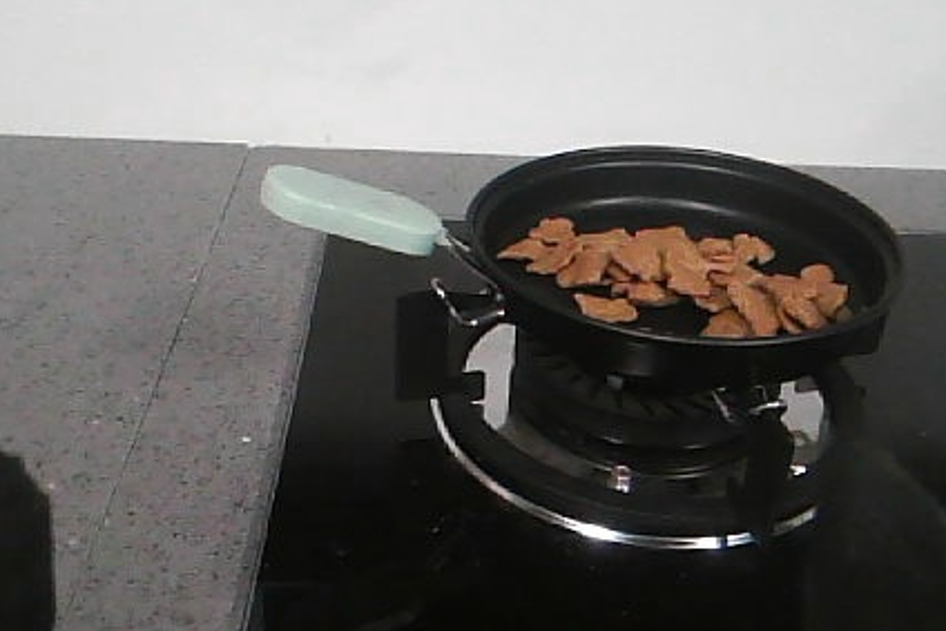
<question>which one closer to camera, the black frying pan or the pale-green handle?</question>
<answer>The nearer one is the pale-green handle.</answer>
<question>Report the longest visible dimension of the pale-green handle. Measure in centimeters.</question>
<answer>6.5 cm.</answer>
